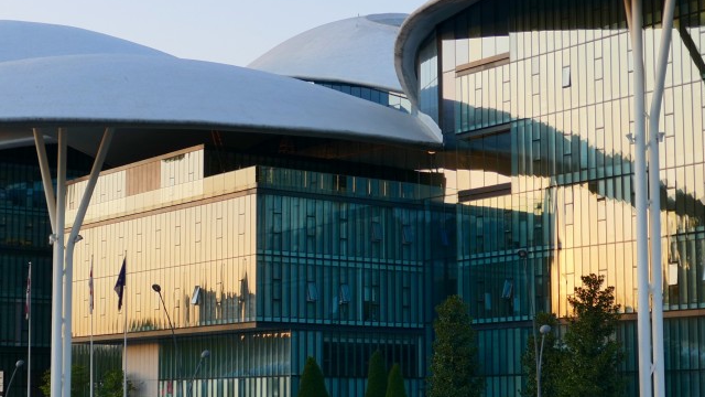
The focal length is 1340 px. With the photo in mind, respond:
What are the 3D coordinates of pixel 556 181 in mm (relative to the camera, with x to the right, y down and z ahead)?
(10455, -865, 69301)

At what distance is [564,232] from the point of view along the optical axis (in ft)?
225

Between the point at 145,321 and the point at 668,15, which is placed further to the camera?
the point at 145,321

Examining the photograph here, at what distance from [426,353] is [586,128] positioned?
57.8 feet

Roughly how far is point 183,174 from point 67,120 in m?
11.1

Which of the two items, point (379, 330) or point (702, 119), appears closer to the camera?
point (702, 119)

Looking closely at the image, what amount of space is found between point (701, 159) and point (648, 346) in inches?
364

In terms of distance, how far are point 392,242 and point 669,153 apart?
19.0 metres

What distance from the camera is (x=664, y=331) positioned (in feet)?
209

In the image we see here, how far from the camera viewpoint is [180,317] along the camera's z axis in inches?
2982

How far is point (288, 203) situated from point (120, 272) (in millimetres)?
9935

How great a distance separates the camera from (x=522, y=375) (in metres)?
70.4

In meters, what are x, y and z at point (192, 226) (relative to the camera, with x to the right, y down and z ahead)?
(-9.06, 1.58, 75.55)

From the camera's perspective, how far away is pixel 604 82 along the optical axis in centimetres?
6665

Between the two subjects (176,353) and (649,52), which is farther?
(176,353)

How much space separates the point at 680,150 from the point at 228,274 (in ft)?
81.6

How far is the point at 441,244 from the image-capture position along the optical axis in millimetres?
78232

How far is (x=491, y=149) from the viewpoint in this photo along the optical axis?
73.9 m

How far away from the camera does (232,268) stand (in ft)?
239

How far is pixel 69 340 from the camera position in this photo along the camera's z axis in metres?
71.1

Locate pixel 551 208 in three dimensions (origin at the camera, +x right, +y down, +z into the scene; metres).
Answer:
(10.23, 0.55, 69.62)
